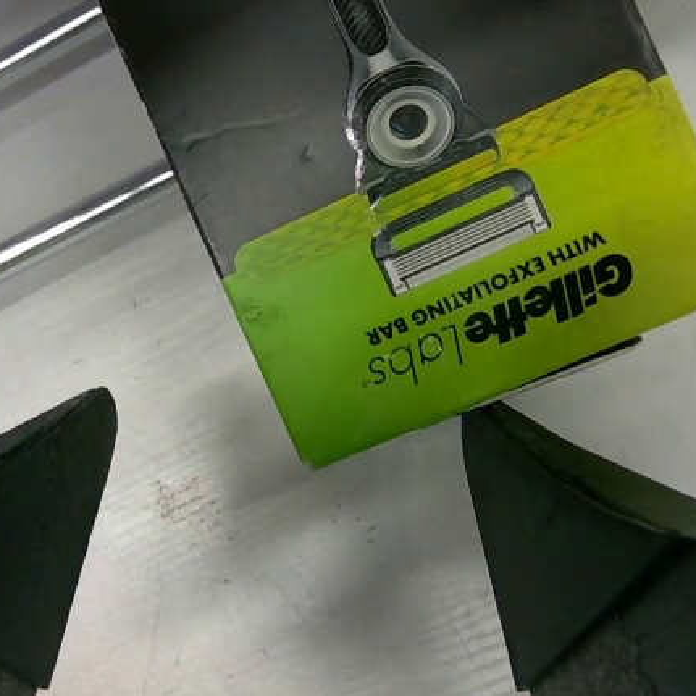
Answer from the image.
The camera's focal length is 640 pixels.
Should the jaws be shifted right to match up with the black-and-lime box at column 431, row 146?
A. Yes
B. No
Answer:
A.
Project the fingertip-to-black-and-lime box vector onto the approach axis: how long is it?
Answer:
2.6 cm
